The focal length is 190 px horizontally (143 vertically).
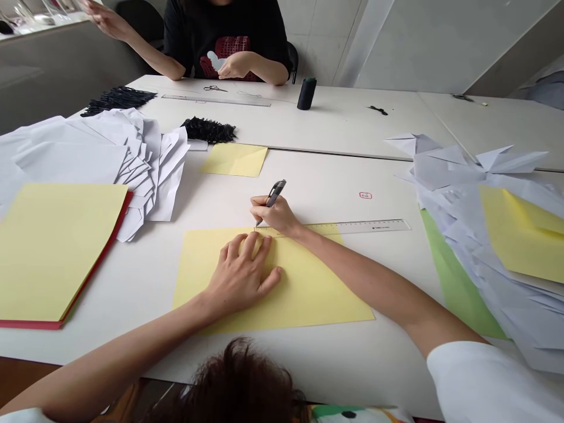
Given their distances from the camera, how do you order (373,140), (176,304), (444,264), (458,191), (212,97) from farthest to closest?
(212,97)
(373,140)
(458,191)
(444,264)
(176,304)

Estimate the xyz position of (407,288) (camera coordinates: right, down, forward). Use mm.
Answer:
(165, 136, 265)

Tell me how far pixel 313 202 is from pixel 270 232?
0.134 m

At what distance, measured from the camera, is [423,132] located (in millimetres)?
614

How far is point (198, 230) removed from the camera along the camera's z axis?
13.64 inches

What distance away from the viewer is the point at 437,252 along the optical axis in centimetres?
38.1

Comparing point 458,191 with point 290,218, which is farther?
point 458,191

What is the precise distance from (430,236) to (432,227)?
0.029m

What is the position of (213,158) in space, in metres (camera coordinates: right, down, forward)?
(-0.183, -0.186, 0.470)

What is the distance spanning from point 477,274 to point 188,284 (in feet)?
1.594

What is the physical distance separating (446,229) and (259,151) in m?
0.484

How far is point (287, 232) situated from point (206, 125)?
483 mm

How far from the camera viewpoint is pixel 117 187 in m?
0.358

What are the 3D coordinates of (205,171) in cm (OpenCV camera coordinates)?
(-18.9, -12.9, 43.6)

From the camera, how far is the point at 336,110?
680mm

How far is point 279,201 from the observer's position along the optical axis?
318mm

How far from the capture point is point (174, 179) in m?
0.378

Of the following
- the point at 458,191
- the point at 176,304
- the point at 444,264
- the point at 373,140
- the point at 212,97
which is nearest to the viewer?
the point at 176,304

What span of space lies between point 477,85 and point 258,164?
0.995 meters

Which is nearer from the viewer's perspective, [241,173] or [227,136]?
[241,173]

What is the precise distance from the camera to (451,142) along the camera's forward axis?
1.956ft

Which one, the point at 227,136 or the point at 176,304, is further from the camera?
the point at 227,136

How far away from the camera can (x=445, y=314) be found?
24.7cm
